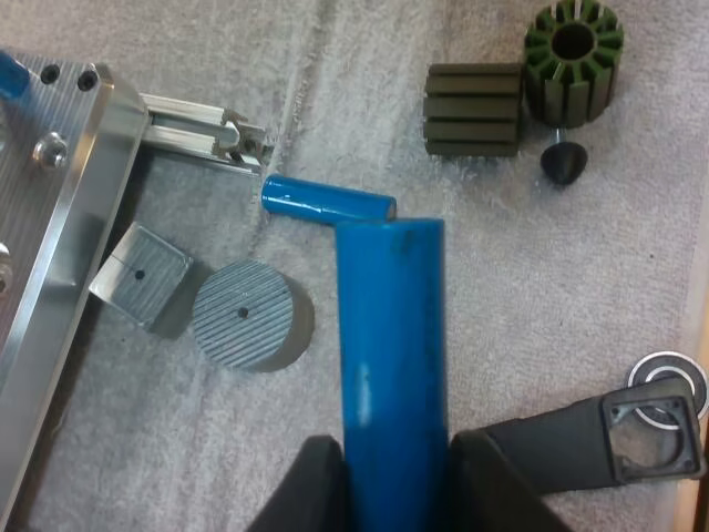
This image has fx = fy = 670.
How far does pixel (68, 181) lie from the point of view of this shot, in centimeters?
30.6
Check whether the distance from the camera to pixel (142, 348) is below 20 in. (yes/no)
Yes
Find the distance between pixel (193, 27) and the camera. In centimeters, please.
37.7
